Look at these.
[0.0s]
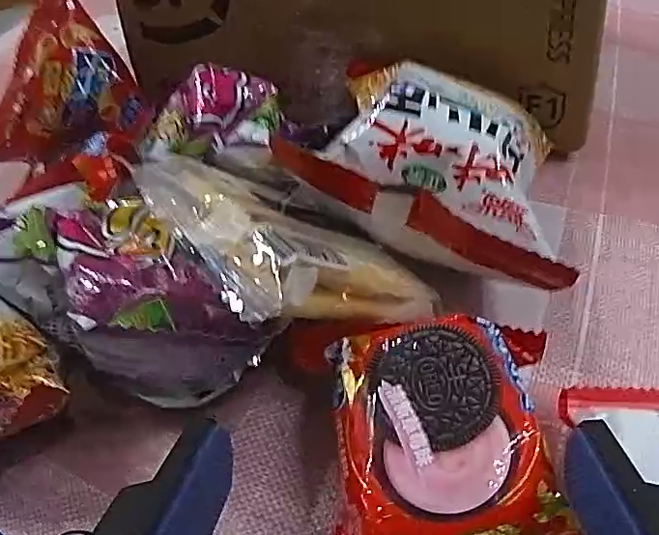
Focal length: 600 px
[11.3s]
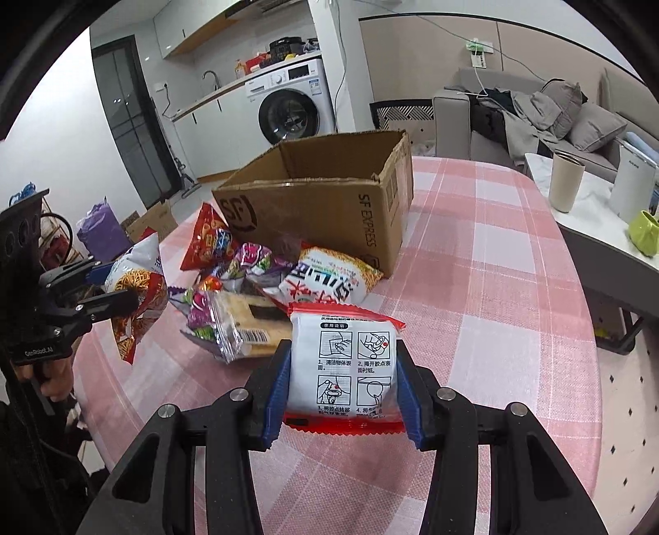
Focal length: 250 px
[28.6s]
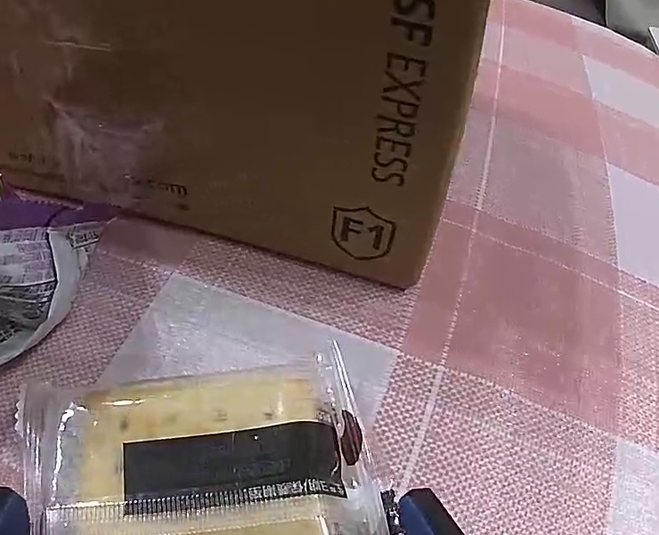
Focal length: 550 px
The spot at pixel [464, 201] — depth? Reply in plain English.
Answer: 20 cm, roughly.
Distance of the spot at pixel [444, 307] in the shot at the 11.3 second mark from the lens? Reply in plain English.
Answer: It's about 20 cm away.
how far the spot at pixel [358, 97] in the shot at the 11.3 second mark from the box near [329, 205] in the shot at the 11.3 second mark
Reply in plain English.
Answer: About 165 cm, straight-line.
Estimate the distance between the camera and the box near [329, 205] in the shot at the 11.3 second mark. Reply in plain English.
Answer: Roughly 19 cm.
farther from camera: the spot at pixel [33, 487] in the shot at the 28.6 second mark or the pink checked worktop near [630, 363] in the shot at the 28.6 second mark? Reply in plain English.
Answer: The pink checked worktop near [630, 363] in the shot at the 28.6 second mark.
